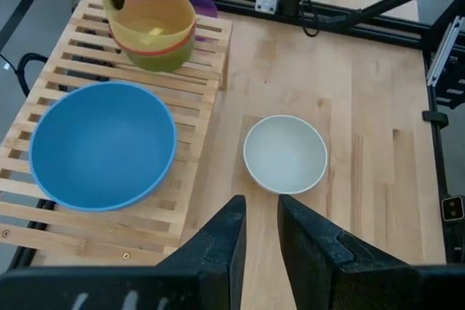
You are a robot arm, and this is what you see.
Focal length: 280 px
Pointing the TCP at the yellow bowl at column 151, row 24 means moving it in the image up.
The left-right offset of the blue bowl at column 102, row 155 with respect to the end effector is 17 centimetres to the left.
To line up with the white bowl at column 285, row 149, the gripper must shift right.
